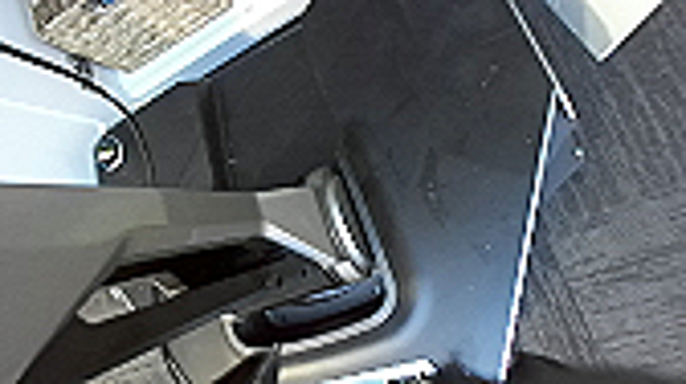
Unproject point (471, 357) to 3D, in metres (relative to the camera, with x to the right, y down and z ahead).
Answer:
(0.139, 0.163, 0.356)

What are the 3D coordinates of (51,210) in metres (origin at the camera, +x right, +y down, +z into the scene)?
(-0.103, 0.006, 0.130)

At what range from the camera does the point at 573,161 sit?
42.3cm

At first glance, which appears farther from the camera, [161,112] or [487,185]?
[161,112]

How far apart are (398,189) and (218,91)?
0.350 meters

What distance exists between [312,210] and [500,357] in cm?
23.5

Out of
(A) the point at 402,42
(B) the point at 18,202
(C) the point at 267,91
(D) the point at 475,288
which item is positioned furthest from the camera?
(C) the point at 267,91

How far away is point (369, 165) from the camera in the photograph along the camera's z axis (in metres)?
0.420

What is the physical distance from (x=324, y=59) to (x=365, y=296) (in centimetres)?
30.7

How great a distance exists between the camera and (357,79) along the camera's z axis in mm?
443

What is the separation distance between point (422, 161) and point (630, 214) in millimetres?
423

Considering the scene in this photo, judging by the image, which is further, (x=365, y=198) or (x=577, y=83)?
(x=577, y=83)

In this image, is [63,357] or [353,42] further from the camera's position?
[353,42]

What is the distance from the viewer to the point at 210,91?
0.567m

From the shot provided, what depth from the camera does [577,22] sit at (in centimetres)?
53.3

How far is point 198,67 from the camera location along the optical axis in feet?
2.678

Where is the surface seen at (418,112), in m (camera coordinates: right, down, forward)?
(0.097, -0.095, 0.408)

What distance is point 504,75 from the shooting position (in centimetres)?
38.0

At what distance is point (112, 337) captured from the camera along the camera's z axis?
0.479ft

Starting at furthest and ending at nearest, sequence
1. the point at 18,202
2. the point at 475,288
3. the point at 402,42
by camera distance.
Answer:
1. the point at 402,42
2. the point at 475,288
3. the point at 18,202

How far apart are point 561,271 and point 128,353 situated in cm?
65.7

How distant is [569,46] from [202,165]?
64.2 centimetres

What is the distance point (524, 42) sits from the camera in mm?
376
